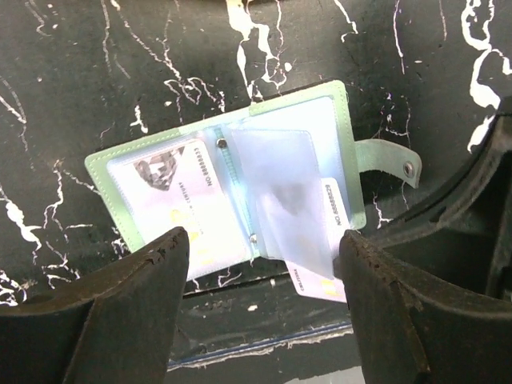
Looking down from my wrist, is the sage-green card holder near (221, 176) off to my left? Yes
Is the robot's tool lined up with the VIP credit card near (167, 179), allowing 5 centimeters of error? No
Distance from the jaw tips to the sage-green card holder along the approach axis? Approximately 6.4 centimeters
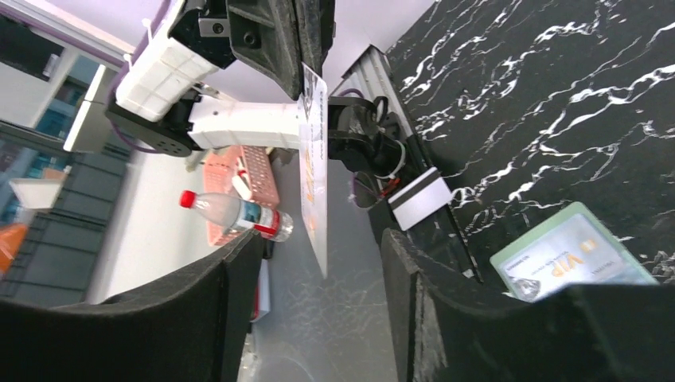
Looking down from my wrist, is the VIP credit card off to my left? No
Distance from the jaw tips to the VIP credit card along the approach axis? Approximately 7.7 centimeters
